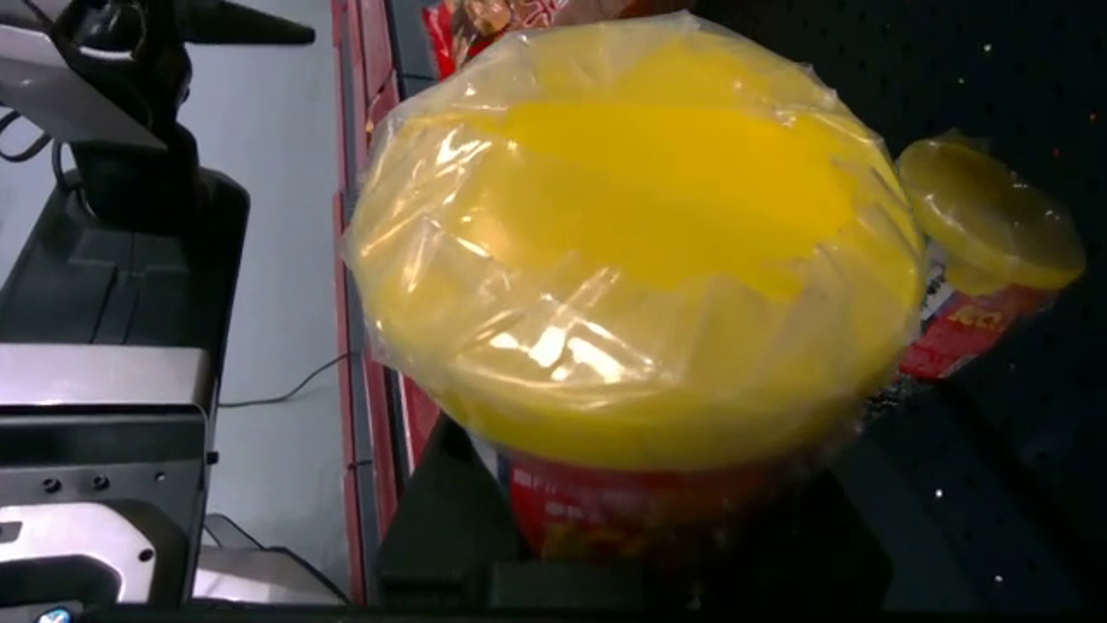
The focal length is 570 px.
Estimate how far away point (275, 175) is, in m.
1.610
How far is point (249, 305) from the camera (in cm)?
134.9
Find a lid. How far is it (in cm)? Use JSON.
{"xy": [1005, 231], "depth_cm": 17.8}
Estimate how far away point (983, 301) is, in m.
0.176
